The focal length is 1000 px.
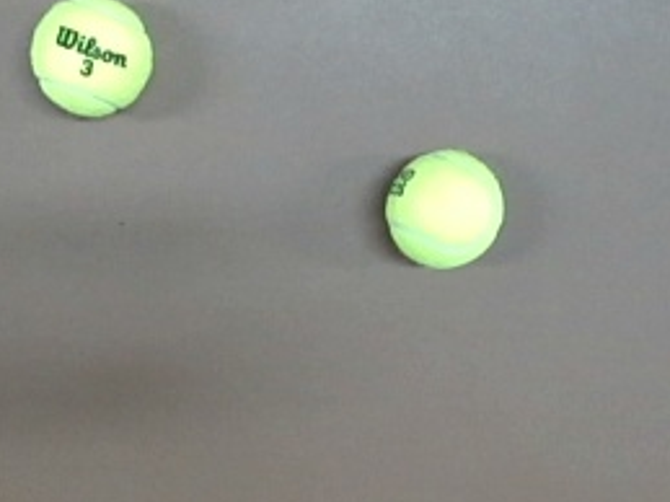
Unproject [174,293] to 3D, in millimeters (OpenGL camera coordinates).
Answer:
(-103, -27, -632)

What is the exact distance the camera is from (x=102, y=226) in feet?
2.038

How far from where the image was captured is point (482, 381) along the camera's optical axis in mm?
656

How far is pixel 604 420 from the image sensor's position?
2.186ft

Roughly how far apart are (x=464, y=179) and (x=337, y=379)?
0.160 meters

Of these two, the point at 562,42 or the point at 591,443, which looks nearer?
the point at 562,42

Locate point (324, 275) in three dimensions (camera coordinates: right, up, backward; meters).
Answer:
(-0.008, -0.016, -0.636)

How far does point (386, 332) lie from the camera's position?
646mm

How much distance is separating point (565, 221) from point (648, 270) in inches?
2.49

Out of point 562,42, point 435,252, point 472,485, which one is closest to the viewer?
point 435,252

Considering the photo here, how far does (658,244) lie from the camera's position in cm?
64.7

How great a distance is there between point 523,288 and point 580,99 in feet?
0.401

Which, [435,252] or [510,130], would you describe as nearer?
[435,252]

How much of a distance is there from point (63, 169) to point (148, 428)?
0.176 meters

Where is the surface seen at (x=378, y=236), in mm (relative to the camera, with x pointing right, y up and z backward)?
(26, 9, -634)

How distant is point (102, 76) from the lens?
21.54 inches

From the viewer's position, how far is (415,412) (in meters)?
0.657

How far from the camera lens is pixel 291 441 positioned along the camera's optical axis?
65.5cm

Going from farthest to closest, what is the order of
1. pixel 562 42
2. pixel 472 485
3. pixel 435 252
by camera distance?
pixel 472 485 > pixel 562 42 > pixel 435 252

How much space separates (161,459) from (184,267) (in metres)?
0.130

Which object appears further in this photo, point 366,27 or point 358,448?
point 358,448

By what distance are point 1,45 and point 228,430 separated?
282 mm

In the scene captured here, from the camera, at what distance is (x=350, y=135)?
62.2 cm
